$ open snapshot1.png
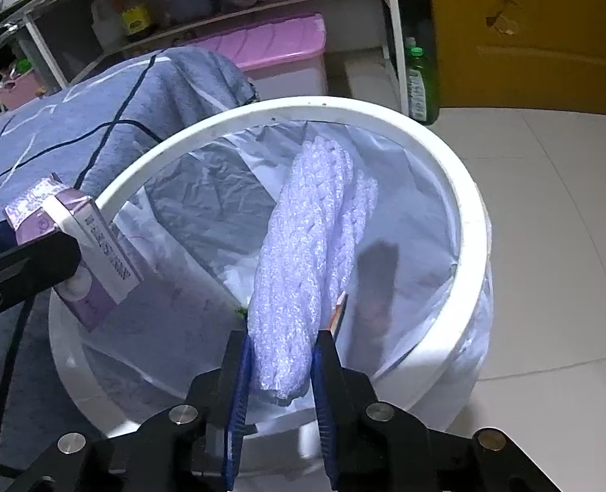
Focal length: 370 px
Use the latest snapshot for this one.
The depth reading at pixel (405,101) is 94.6 cm.
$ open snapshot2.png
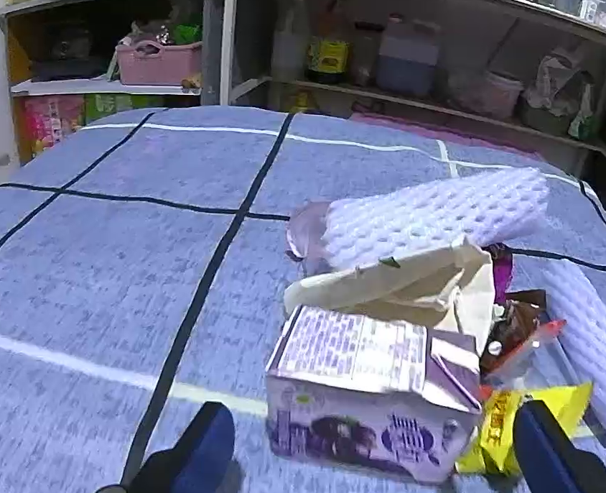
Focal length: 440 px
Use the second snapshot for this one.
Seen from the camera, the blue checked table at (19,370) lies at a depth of 18.1 cm.
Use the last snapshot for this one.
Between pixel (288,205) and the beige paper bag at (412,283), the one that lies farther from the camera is pixel (288,205).
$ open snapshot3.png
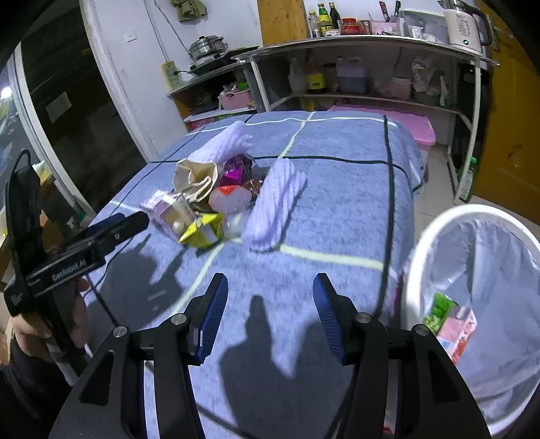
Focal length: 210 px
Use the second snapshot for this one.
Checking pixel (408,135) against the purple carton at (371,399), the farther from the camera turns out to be pixel (408,135).
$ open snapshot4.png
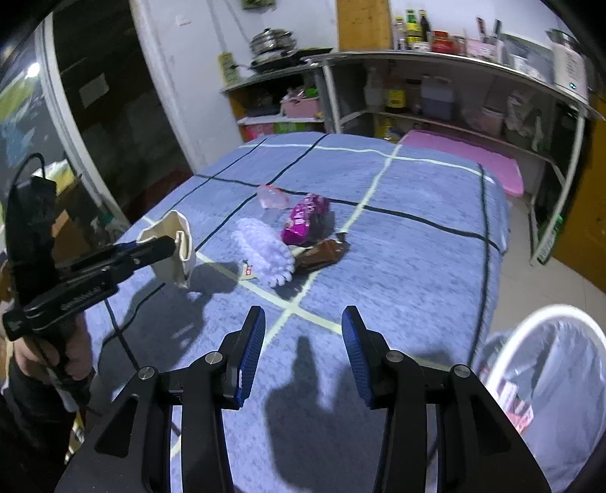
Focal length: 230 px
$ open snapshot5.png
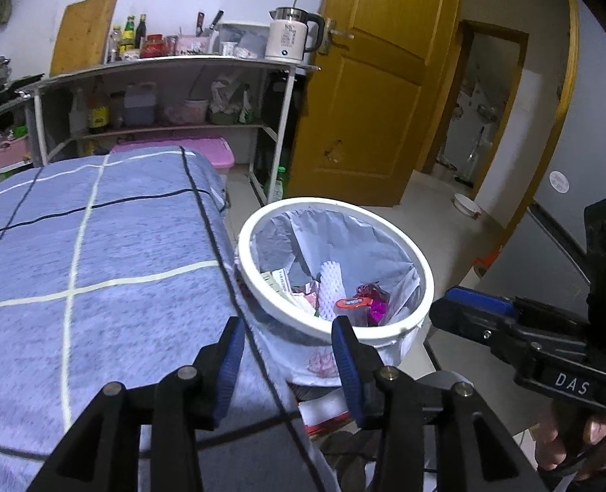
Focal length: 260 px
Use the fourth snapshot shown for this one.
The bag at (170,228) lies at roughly 18.6 cm from the camera.
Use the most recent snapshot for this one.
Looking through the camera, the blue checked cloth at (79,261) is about 19.8 cm away.
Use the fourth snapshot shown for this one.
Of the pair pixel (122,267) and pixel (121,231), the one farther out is pixel (121,231).
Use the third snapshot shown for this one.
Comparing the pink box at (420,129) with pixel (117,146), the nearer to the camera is the pink box at (420,129).
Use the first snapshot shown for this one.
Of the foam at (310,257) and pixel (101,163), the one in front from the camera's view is the foam at (310,257).
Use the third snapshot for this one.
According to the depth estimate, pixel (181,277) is 19.8 cm from the camera.
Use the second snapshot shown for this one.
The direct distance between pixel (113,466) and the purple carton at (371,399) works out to 10.7 cm.
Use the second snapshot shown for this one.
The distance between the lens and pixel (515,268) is 27.4 cm.
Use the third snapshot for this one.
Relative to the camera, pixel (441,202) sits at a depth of 74.8 cm.
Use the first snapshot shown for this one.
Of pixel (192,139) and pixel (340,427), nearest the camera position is pixel (340,427).
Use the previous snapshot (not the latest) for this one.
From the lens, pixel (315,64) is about 70.9 cm away.
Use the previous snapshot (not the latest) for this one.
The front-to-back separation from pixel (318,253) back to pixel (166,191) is 171.9 cm.
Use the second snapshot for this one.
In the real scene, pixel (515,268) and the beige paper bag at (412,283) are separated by 14.1 cm, point to point.
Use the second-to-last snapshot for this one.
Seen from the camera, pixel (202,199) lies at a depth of 38.8 cm.
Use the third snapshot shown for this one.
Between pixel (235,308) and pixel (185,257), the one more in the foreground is pixel (235,308).
